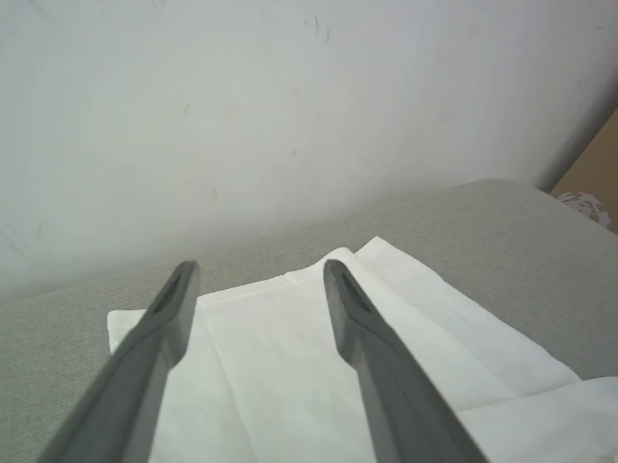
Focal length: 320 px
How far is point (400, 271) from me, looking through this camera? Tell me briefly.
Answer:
It's about 368 millimetres away.
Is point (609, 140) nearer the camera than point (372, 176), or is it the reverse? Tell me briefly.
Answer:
Should be point (372, 176).
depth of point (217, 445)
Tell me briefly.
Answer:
Its depth is about 201 millimetres.
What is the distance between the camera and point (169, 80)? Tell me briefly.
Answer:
That's 364 millimetres.
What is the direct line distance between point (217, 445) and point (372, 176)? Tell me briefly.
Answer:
I'd say 549 millimetres.
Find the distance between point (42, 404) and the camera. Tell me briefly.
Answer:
201 millimetres from the camera.
